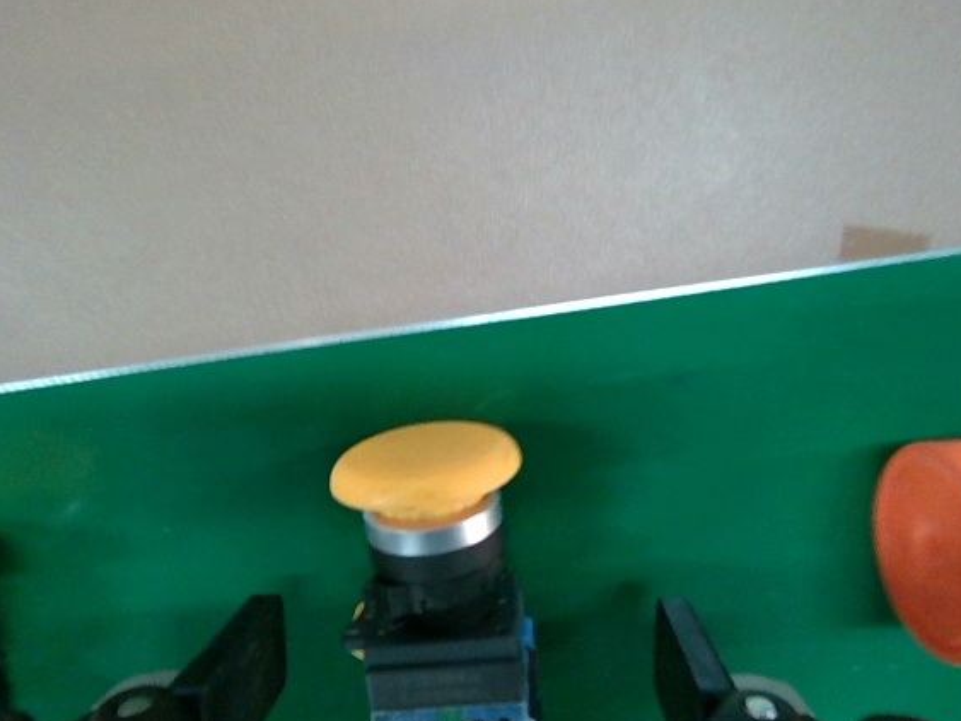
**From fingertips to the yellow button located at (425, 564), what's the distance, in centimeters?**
Approximately 3.4 cm.

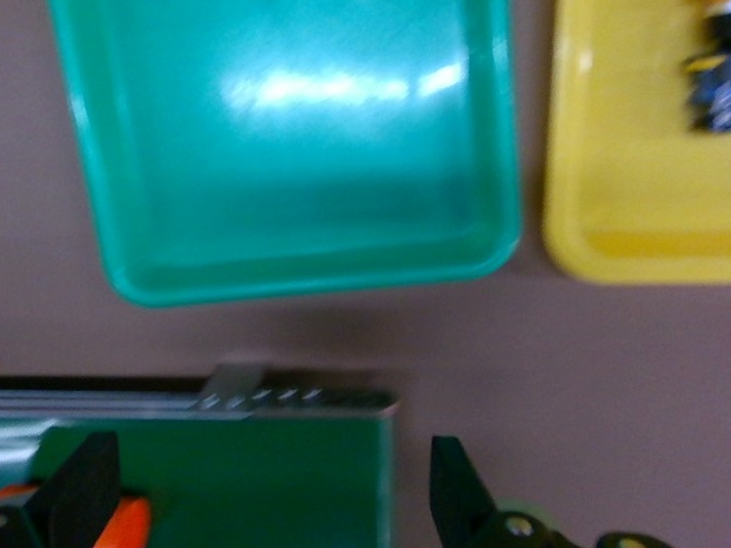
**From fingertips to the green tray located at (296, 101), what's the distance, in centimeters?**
Approximately 22.0 cm.

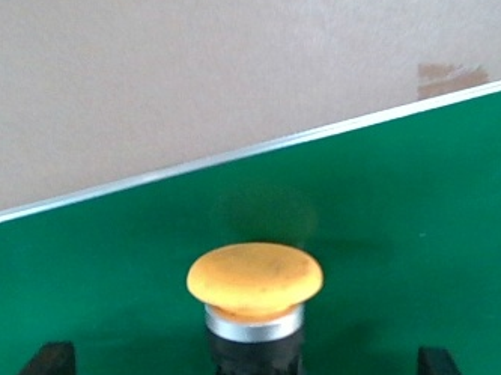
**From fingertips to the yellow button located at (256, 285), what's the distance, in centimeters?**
Approximately 2.3 cm.

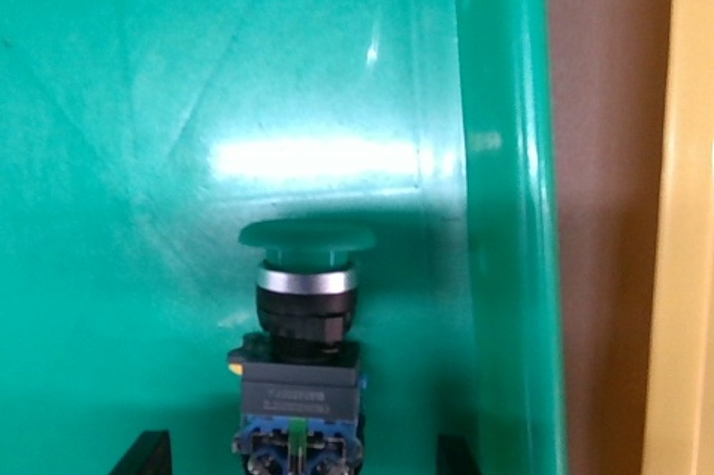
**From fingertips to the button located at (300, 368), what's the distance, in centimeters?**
Approximately 2.7 cm.

